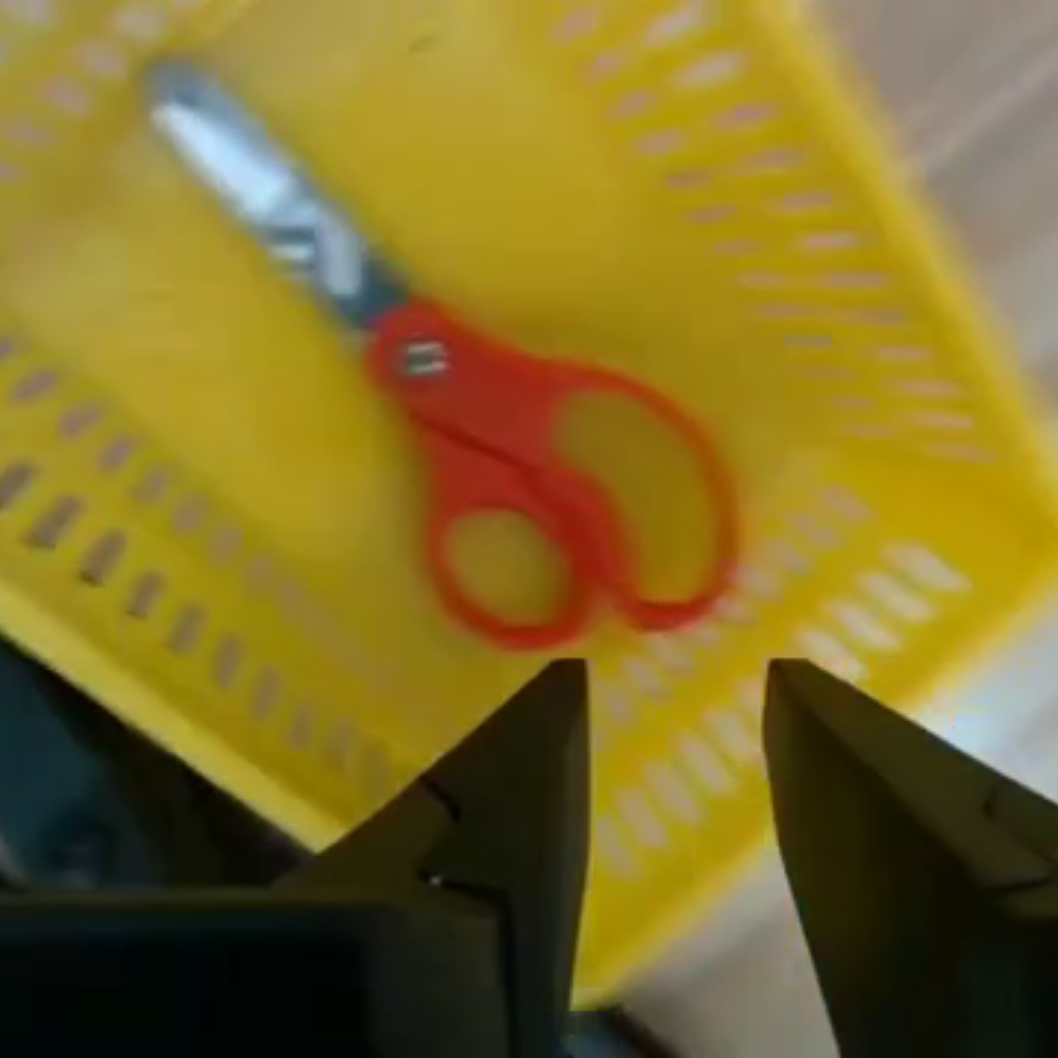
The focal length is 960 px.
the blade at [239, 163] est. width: 0.5 inches
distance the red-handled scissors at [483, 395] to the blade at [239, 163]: 2.0 inches
